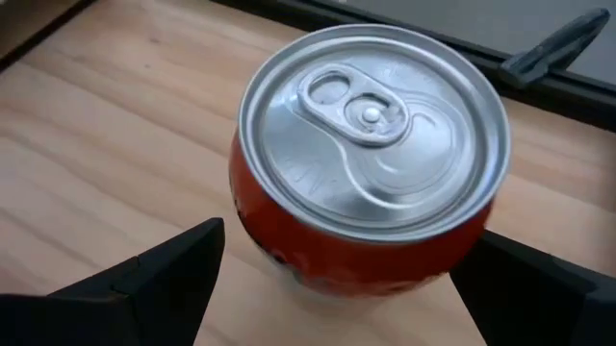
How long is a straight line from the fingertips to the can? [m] 0.047
